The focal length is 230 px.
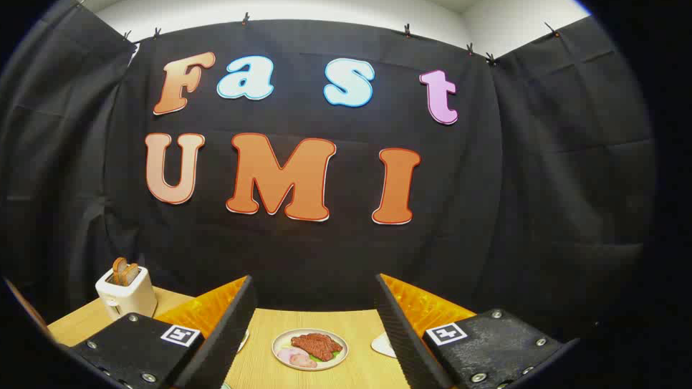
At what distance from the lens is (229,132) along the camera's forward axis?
74.9cm

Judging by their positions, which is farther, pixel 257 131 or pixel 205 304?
pixel 257 131

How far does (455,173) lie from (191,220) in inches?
42.06

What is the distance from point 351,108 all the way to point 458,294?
1.070 m

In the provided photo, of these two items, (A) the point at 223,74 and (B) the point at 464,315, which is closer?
(B) the point at 464,315

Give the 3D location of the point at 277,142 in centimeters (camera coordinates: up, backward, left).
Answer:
(20.9, -77.6, 23.7)

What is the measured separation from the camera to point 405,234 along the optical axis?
0.876 m

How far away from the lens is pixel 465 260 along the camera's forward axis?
3.066 ft

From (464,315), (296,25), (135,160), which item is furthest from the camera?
(296,25)

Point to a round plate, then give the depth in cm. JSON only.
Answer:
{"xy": [311, 349], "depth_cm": 49.5}

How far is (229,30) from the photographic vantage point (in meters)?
0.709

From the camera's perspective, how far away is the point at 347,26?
800mm

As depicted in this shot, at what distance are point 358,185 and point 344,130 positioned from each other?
22.9 centimetres

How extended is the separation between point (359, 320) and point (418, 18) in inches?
73.87

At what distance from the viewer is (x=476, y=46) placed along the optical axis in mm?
1148

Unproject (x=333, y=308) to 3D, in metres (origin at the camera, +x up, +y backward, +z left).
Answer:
(-0.532, -0.852, 0.036)

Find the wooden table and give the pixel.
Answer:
(283, 387)

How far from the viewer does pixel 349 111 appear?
0.815 meters

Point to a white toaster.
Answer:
(126, 291)

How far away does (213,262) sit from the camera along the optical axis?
2.509 feet
